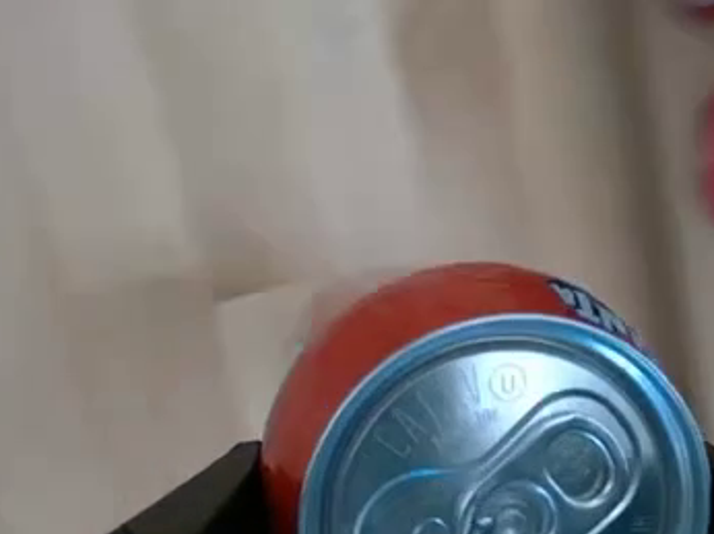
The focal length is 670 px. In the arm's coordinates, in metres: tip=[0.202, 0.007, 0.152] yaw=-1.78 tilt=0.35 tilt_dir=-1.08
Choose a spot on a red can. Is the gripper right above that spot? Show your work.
Red can: pixel (485, 510)
Spot straight below the gripper: (470, 480)
Offset right in the picture ~ -0.008 m (as if seen from straight overhead; perspective puts the point's pixel right of the landing spot)
Offset up in the picture ~ 0.004 m
Picture right, in the arm's axes = (cos(yaw), sin(yaw)) = (cos(-1.78), sin(-1.78)) = (-0.208, -0.978)
Picture up, in the arm's axes = (-sin(yaw), cos(yaw)) = (0.978, -0.208)
Move = offset right * picture right + offset up * picture up = -0.008 * (-0.208, -0.978) + 0.004 * (0.978, -0.208) = (0.006, 0.007) m
New position = tip + move = (0.202, 0.007) + (0.006, 0.007) = (0.208, 0.014) m
Length of the move = sqrt(0.006**2 + 0.007**2) = 0.009 m
Lined up (within 0.02 m)? 0.009 < 0.02, so yes
